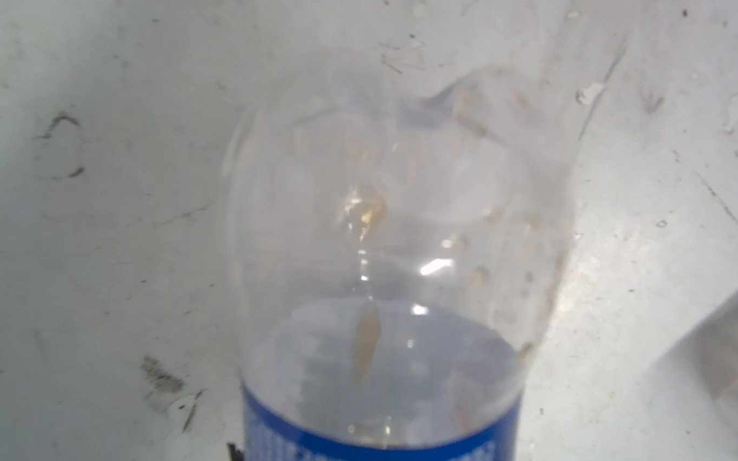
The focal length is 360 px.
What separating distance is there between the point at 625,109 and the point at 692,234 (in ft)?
0.133

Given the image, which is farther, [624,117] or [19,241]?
[19,241]

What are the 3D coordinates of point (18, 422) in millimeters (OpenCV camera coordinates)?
(-144, 74, 147)

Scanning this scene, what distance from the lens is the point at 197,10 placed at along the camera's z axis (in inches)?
4.97

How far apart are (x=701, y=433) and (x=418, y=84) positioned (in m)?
0.138

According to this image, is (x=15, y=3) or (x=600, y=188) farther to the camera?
(x=15, y=3)

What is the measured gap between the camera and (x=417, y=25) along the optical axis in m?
0.117

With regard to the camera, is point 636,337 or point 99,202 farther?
point 99,202

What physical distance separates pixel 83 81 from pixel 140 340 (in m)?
0.089

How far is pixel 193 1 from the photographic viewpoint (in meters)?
0.126

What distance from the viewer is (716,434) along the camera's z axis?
0.110 m

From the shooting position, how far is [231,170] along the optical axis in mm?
128

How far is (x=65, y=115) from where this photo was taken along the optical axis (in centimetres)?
13.5

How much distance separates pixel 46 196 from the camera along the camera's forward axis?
0.453 feet

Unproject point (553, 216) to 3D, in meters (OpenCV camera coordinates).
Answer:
(0.057, -0.004, 0.114)

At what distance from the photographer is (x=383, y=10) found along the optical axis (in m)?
0.118

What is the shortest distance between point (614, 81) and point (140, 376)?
187 mm
